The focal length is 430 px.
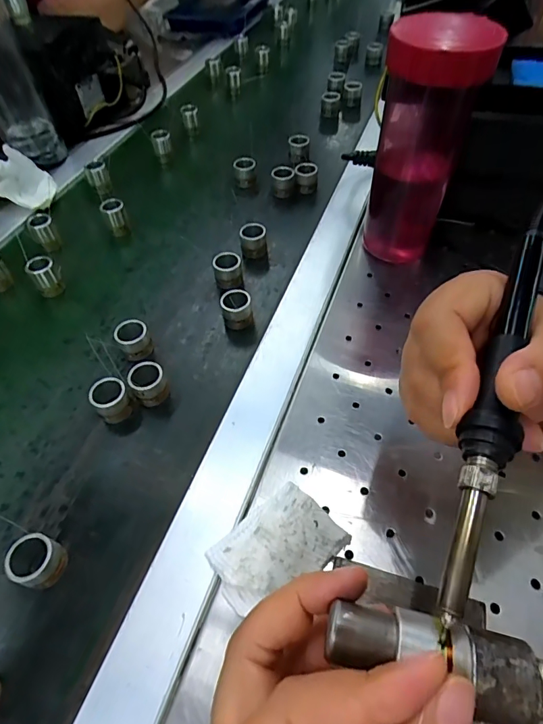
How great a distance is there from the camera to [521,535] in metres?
0.25

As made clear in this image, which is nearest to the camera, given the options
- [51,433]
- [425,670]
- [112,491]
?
[425,670]

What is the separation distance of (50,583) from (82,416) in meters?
0.11

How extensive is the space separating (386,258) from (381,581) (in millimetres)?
287

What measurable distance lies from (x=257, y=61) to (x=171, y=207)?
1.508 ft

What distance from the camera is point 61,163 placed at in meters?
0.56

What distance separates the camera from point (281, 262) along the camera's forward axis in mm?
405

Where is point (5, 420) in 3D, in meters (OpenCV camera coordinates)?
(-0.196, 0.043, 0.317)

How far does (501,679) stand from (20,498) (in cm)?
27.6

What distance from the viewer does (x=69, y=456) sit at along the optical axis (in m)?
0.30

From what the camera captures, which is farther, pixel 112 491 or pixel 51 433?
pixel 51 433

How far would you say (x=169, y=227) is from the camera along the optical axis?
454mm

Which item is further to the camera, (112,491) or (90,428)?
(90,428)

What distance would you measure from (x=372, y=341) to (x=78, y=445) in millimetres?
230

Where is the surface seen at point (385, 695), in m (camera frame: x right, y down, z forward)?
(0.032, 0.092, 0.119)

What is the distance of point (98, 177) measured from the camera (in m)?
0.49

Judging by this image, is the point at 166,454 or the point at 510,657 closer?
the point at 510,657

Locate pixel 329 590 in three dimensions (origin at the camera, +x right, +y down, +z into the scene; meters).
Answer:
(0.021, 0.081, 0.153)

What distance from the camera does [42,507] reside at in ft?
0.90

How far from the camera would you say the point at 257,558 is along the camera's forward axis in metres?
0.24

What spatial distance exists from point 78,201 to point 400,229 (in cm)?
38.7

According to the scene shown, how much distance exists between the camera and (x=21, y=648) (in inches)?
9.10

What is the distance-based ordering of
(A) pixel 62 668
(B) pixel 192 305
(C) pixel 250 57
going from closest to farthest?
(A) pixel 62 668
(B) pixel 192 305
(C) pixel 250 57
